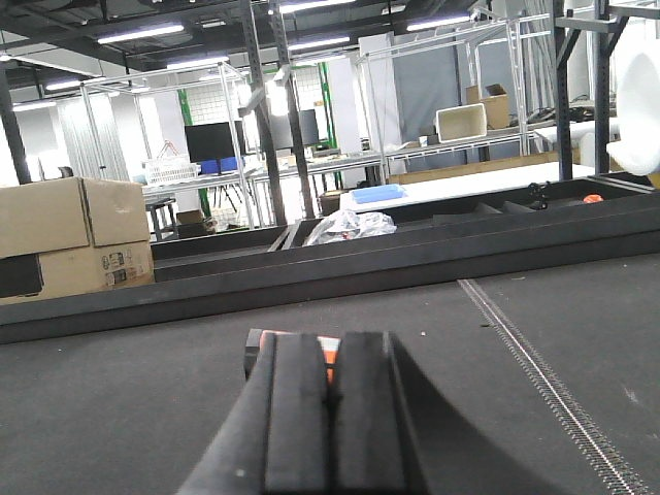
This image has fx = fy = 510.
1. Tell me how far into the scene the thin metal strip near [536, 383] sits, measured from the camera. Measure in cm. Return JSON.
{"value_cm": 56.8}
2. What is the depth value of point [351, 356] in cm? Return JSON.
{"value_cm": 10.3}
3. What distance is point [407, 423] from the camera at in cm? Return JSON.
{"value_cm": 8.4}
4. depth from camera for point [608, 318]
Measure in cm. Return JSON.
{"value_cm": 68.9}
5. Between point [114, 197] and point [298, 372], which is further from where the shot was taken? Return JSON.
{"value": "point [114, 197]"}
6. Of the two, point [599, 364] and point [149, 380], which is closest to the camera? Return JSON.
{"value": "point [599, 364]"}
